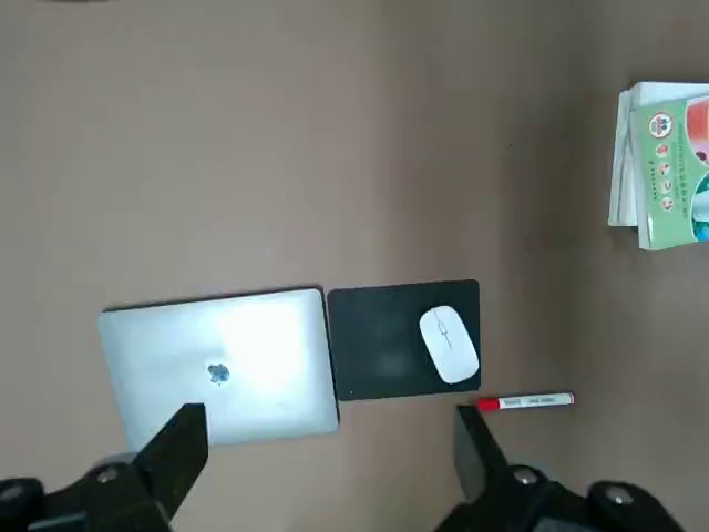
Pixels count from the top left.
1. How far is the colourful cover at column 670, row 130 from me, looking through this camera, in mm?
518 mm.
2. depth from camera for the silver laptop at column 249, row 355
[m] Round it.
0.59 m.
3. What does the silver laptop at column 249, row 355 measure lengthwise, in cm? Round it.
31 cm.
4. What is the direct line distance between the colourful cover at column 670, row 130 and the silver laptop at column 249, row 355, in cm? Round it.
61 cm.
